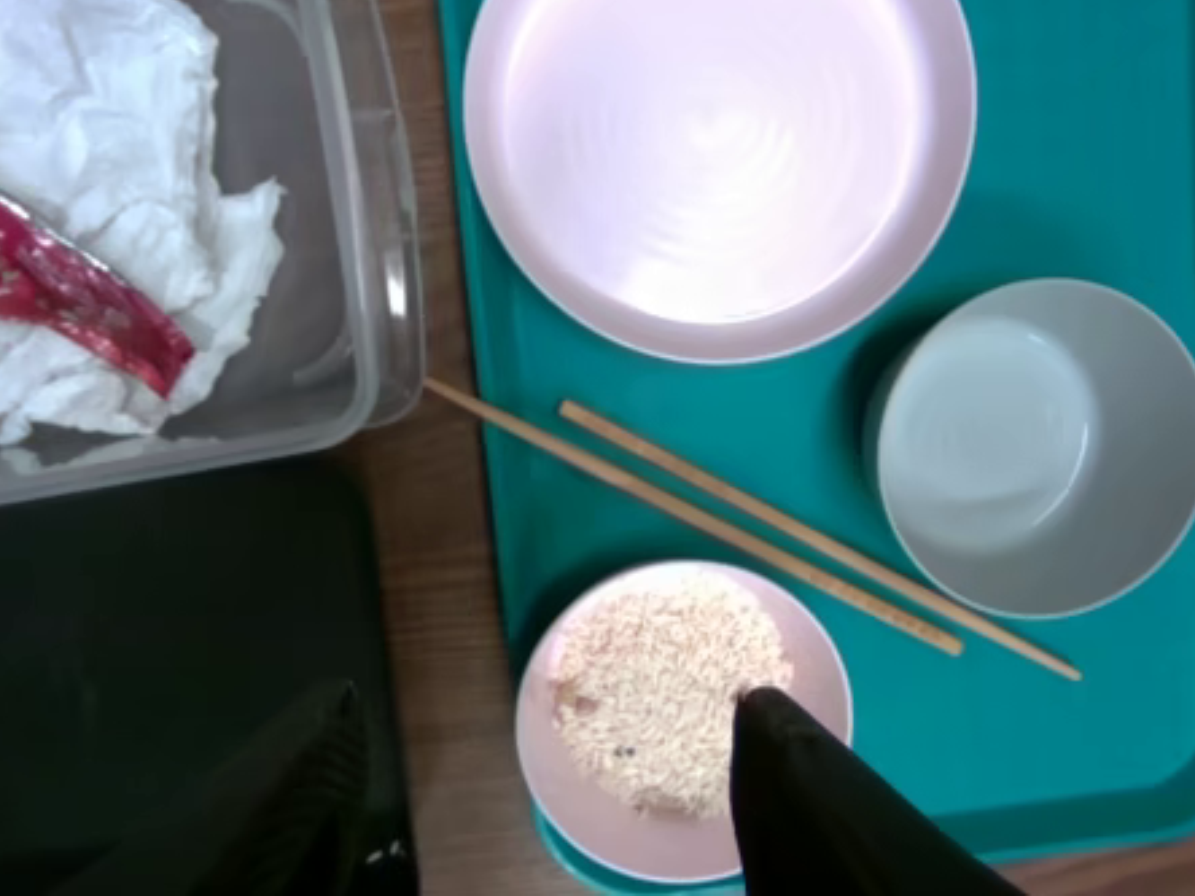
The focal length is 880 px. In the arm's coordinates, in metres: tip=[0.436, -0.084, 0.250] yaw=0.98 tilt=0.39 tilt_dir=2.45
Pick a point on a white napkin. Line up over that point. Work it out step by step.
White napkin: at (63, 103)
Spot straight below the gripper: (524, 454)
Gap right in the picture: about -0.161 m
Gap up in the picture: about 0.125 m
Picture right, in the arm's axes = (cos(yaw), sin(yaw)) = (cos(0.98), sin(0.98)) = (0.557, 0.830)
Picture up, in the arm's axes = (-sin(yaw), cos(yaw)) = (-0.830, 0.557)
Move = gap right * picture right + gap up * picture up = -0.161 * (0.557, 0.830) + 0.125 * (-0.830, 0.557) = (-0.193, -0.064) m
Goal = tip + move = (0.436, -0.084) + (-0.193, -0.064) = (0.243, -0.148) m
Distance to move = sqrt((-0.193)^2 + (-0.064)^2) = 0.203 m
Lined up before the move (within 0.02 m)? 0.203 >= 0.02, so no
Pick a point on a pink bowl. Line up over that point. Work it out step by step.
Pink bowl: at (649, 846)
Spot straight below the gripper: (524, 454)
Gap right in the picture: about 0.049 m
Gap up in the picture: about -0.147 m
Picture right, in the arm's axes = (cos(yaw), sin(yaw)) = (cos(0.98), sin(0.98)) = (0.557, 0.830)
Picture up, in the arm's axes = (-sin(yaw), cos(yaw)) = (-0.830, 0.557)
Move = gap right * picture right + gap up * picture up = 0.049 * (0.557, 0.830) + (-0.147) * (-0.830, 0.557) = (0.149, -0.041) m
Goal = tip + move = (0.436, -0.084) + (0.149, -0.041) = (0.585, -0.125) m
Distance to move = sqrt(0.149^2 + (-0.041)^2) = 0.155 m
Lined up before the move (within 0.02 m)? 0.155 >= 0.02, so no
